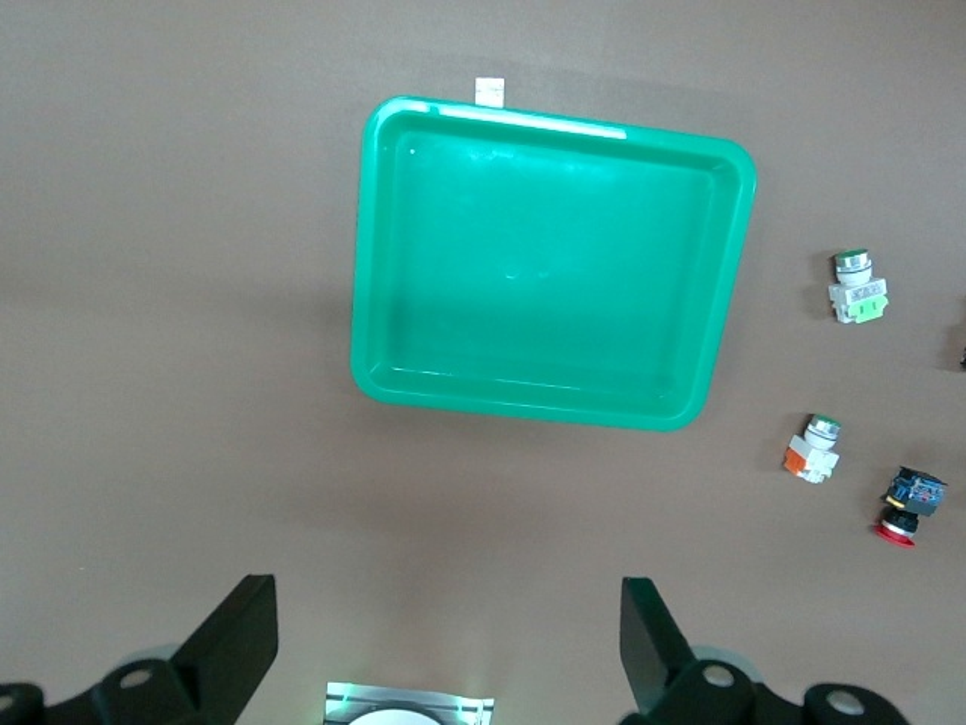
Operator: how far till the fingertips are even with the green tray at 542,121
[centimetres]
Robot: It's 33 centimetres.
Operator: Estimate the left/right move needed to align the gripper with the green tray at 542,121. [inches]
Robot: Looks like 2 inches to the right.
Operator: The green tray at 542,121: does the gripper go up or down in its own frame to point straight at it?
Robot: It's up in the gripper's frame.
